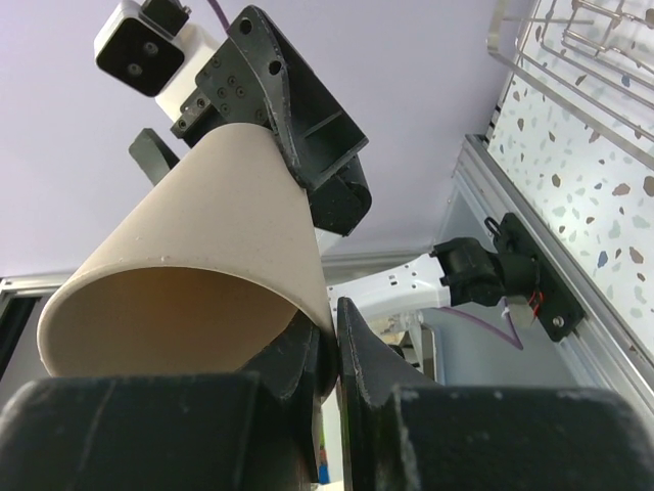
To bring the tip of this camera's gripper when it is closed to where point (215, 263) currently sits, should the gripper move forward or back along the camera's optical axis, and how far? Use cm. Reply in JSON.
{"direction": "back", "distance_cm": 5.2}

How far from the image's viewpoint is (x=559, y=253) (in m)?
0.527

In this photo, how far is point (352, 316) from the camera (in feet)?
0.369

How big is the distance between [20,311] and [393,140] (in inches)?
31.91

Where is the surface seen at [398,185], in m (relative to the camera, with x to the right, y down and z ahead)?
(0.126, -0.132, 0.803)

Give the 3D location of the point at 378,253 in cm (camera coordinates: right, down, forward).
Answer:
(10.0, 0.3, 92.8)

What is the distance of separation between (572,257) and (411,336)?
0.609 meters

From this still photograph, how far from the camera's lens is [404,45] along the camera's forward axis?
605 mm

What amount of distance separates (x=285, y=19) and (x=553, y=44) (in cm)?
35.7

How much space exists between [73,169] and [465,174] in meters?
0.685

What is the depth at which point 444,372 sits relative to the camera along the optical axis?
91.7 centimetres

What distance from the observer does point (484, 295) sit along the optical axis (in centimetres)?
52.9

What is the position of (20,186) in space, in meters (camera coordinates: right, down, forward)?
(-0.521, -0.108, 0.659)

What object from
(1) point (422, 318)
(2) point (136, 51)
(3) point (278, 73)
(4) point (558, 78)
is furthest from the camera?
(1) point (422, 318)

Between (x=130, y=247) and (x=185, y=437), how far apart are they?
82 millimetres

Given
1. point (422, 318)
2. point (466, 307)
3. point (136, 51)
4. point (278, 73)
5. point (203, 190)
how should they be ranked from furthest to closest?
point (422, 318), point (466, 307), point (136, 51), point (278, 73), point (203, 190)

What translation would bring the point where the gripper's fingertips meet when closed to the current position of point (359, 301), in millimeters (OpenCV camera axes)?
(33, 46, 371)

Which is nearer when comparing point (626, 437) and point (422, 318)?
point (626, 437)

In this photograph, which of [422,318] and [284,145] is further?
[422,318]

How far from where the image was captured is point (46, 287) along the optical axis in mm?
793

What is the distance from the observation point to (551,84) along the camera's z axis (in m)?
0.524

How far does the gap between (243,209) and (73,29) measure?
1.853 feet

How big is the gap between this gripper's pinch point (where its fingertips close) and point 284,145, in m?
0.077

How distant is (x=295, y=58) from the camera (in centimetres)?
22.5

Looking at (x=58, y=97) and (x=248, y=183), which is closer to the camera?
(x=248, y=183)

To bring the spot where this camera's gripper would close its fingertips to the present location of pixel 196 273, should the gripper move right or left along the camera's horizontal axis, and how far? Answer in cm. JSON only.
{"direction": "left", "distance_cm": 5.7}

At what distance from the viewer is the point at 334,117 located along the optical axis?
0.228 meters
